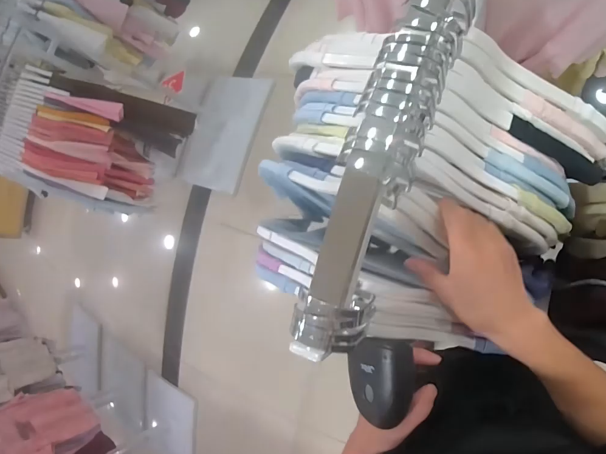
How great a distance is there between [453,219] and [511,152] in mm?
121

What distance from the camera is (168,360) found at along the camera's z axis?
6.559 ft

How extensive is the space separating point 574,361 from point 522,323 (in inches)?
2.69

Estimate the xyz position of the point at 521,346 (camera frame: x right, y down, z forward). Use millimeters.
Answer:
(199, 113, 294)

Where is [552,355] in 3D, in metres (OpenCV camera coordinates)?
(0.229, 0.121, 0.280)

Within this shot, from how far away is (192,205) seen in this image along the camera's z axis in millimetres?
2005

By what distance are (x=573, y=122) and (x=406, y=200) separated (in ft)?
0.801

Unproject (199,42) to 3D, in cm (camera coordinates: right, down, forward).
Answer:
(-70.2, -108.5, 201.8)

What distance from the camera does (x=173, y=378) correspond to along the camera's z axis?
76.90 inches

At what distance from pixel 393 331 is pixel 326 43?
0.383 meters

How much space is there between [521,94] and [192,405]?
204.7 cm

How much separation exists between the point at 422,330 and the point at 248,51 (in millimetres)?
1877

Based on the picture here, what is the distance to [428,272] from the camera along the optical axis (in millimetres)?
358

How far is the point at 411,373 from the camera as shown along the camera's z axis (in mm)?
296

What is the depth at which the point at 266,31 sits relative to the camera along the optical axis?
5.984 feet

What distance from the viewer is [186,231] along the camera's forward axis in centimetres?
204.2

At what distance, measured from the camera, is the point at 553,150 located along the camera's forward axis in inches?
14.18

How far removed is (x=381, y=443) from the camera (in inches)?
13.24
